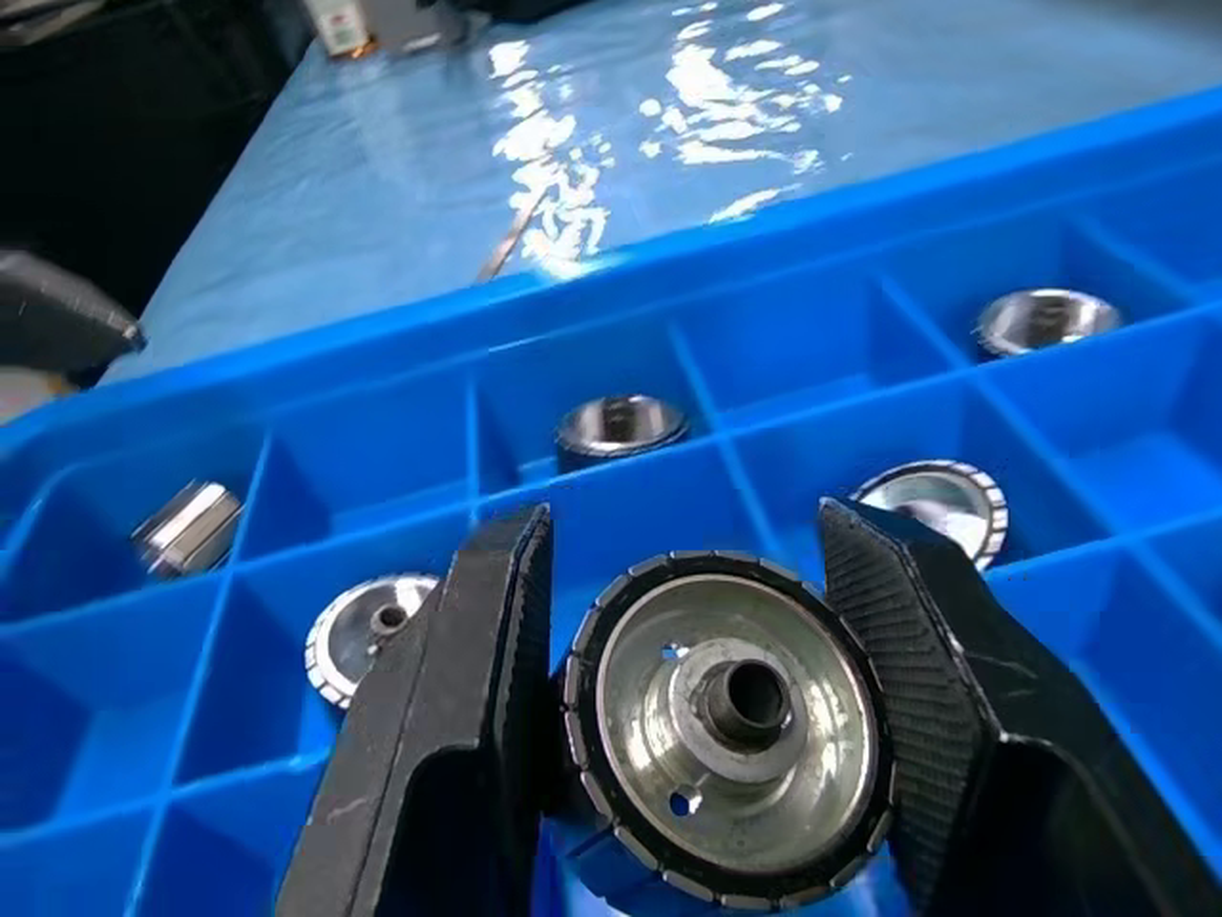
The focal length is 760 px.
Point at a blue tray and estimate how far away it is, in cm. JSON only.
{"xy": [808, 325], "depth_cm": 19.2}
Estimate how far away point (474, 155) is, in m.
0.453
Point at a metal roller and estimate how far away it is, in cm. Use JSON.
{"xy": [728, 740], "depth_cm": 7.2}
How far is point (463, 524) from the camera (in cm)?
16.4
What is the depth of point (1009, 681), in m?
0.062
